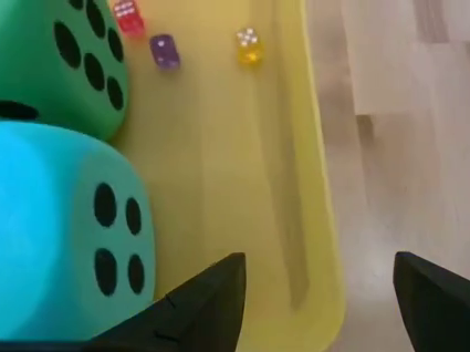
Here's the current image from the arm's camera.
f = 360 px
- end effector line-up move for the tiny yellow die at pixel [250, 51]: 3.3 cm left; 6.7 cm up
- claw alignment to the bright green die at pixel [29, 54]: 10.8 cm left; 6.2 cm up
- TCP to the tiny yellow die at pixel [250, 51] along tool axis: 12.6 cm
